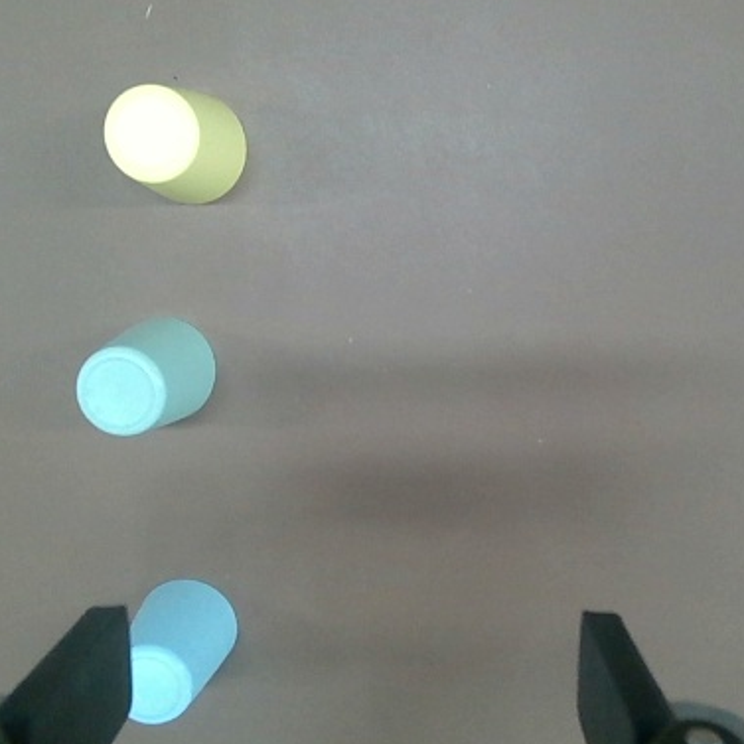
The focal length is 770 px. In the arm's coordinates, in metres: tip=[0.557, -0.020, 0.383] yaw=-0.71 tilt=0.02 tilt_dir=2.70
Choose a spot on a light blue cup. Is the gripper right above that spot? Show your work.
Light blue cup: pixel (152, 377)
Going straight down, the gripper lands at: (405, 368)
Gap right in the image ~ -0.151 m
Gap up in the image ~ 0.007 m
Image right, in the arm's axes = (cos(yaw), sin(yaw)) = (cos(-0.71), sin(-0.71)) = (0.758, -0.652)
Image up, in the arm's axes = (-sin(yaw), cos(yaw)) = (0.652, 0.758)
Move = gap right * image right + gap up * image up = -0.151 * (0.758, -0.652) + 0.007 * (0.652, 0.758) = (-0.110, 0.104) m
New position = tip + move = (0.557, -0.020) + (-0.110, 0.104) = (0.447, 0.084) m
Length of the move = sqrt((-0.110)**2 + 0.104**2) = 0.151 m
Lined up (within 0.02 m)? 0.151 >= 0.02, so no
